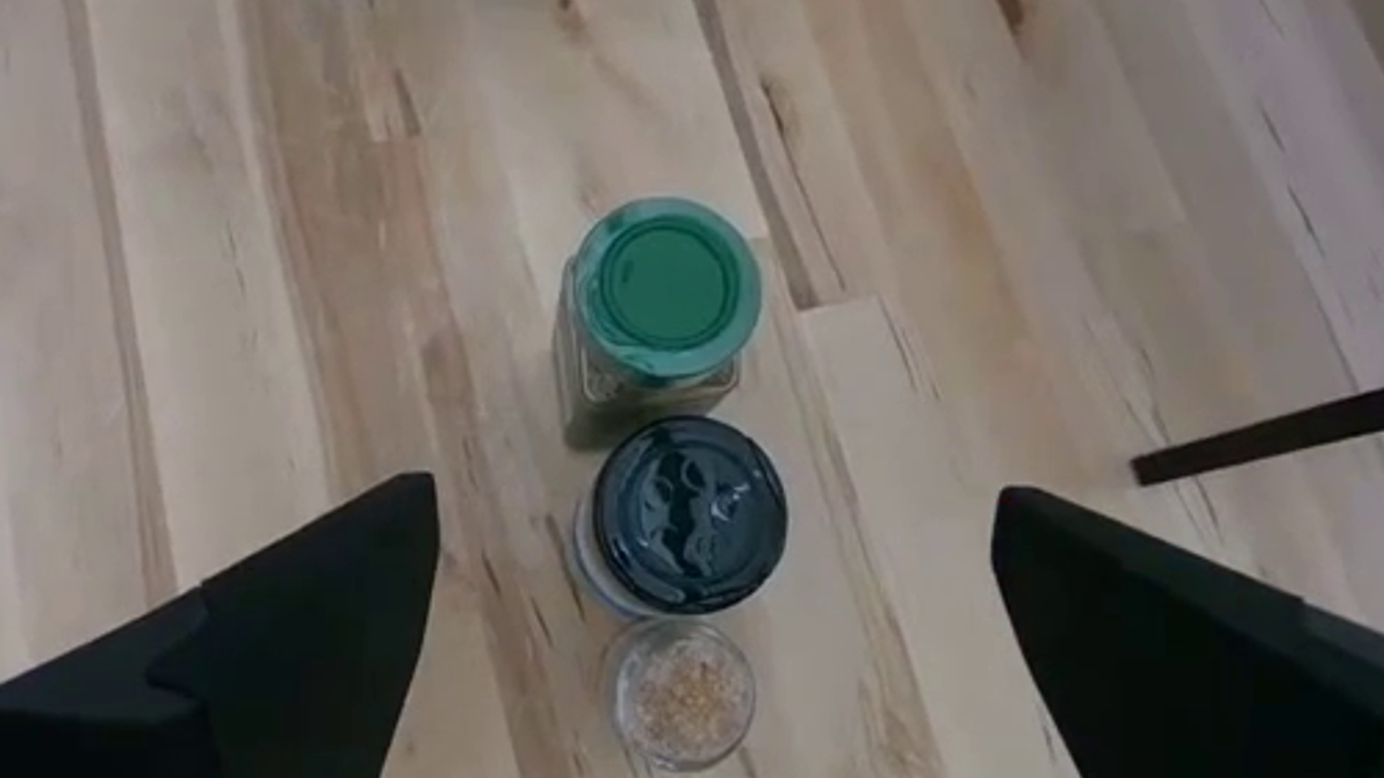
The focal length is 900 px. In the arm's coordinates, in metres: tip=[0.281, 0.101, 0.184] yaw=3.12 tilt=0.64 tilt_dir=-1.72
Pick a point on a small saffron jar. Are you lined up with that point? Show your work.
Small saffron jar: pixel (682, 688)
Going straight down, the gripper lands at: (647, 563)
Offset right in the picture ≈ 0.015 m
Offset up in the picture ≈ -0.029 m
Picture right, in the arm's axes = (cos(yaw), sin(yaw)) = (cos(3.12), sin(3.12)) = (-1.000, 0.022)
Picture up, in the arm's axes = (-sin(yaw), cos(yaw)) = (-0.022, -1.000)
Move = offset right * picture right + offset up * picture up = 0.015 * (-1.000, 0.022) + (-0.029) * (-0.022, -1.000) = (-0.014, 0.029) m
Goal = tip + move = (0.281, 0.101) + (-0.014, 0.029) = (0.267, 0.130) m
Distance to move = sqrt((-0.014)^2 + 0.029^2) = 0.032 m
Lined up (within 0.02 m)? 0.032 >= 0.02, so no
